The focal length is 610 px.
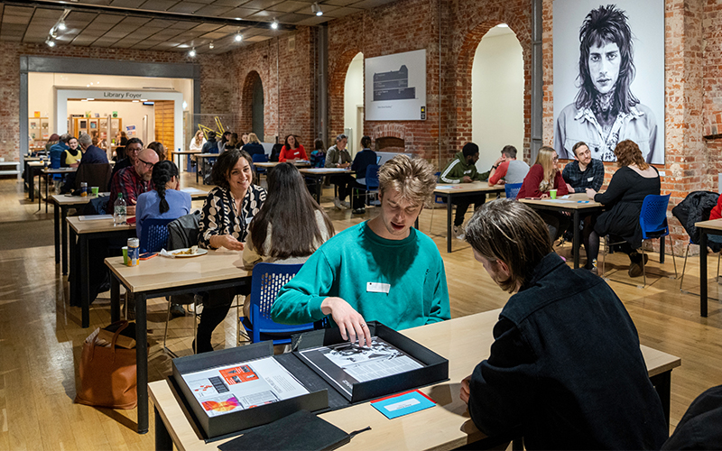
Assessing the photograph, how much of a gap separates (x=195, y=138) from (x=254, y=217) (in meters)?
17.2

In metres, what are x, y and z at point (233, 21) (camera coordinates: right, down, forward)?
(-3.05, -4.89, 14.52)

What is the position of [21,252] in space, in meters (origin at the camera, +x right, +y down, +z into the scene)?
(-4.23, 0.33, 7.56)

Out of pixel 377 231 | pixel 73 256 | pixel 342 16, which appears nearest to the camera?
pixel 377 231

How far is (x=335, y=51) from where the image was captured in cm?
1449

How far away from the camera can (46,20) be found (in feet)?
46.5

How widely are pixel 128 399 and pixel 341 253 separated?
1.89m

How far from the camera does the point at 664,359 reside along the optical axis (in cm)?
195

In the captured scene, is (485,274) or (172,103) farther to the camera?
(172,103)

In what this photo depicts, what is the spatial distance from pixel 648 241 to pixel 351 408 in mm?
7066

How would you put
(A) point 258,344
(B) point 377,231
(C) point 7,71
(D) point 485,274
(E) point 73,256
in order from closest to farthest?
(A) point 258,344
(B) point 377,231
(E) point 73,256
(D) point 485,274
(C) point 7,71

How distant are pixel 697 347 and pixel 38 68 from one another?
18821 millimetres

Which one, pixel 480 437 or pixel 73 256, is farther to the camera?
pixel 73 256

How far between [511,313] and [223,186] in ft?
10.2

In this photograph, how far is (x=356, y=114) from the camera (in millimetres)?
18422

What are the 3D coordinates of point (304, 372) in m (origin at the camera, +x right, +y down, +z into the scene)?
(-0.16, 0.42, 1.72)

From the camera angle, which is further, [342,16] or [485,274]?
[342,16]

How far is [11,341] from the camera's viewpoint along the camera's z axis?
443 centimetres

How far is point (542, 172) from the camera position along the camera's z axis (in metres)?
6.93

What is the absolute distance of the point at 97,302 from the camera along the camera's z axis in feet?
17.9

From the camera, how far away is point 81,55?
18.3 metres

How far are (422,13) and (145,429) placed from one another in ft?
32.9

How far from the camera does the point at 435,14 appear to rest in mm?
11297
